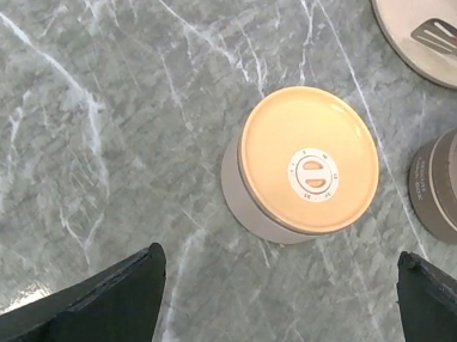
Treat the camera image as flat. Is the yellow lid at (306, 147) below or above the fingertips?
above
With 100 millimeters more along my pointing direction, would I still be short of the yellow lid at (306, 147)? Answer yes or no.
yes
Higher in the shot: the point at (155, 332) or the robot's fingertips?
the robot's fingertips
